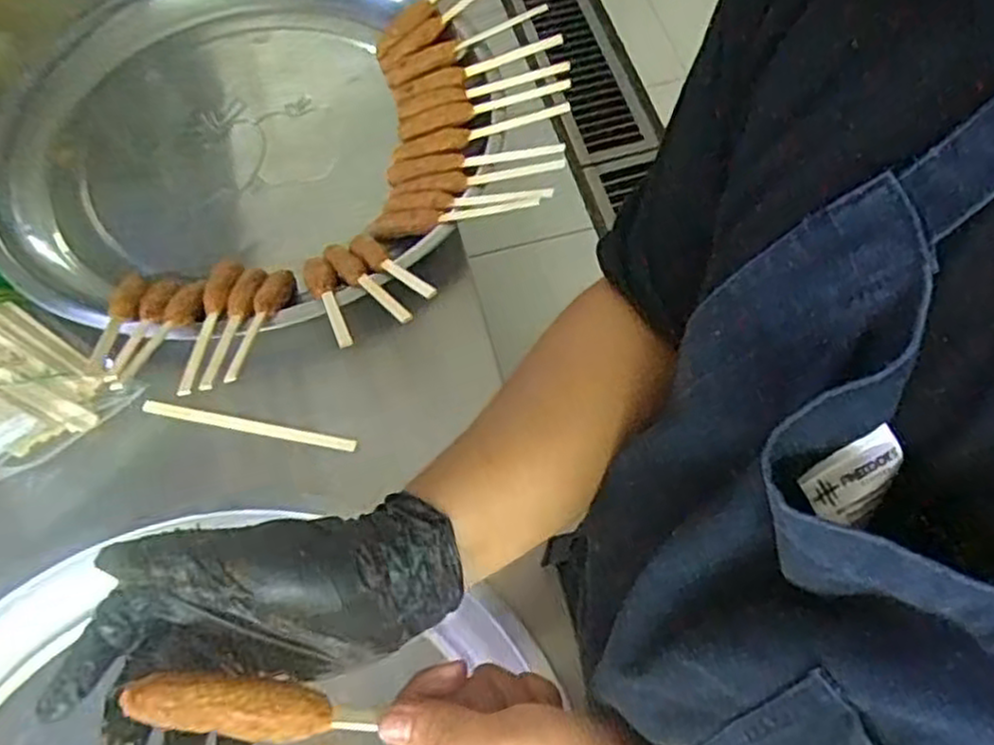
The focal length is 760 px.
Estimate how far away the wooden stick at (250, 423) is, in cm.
60.5
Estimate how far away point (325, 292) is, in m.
0.596
